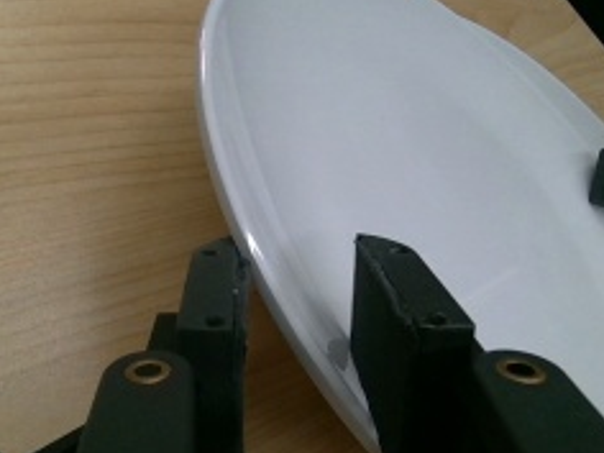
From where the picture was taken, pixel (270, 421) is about 5.4 inches away.
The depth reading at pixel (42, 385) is 4.4 inches.
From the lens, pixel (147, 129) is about 6.4 inches away.
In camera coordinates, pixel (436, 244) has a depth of 7.3 inches.
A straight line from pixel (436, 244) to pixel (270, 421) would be 3.2 inches long.
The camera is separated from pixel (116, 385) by 2.5 inches.
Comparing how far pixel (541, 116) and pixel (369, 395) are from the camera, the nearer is pixel (369, 395).
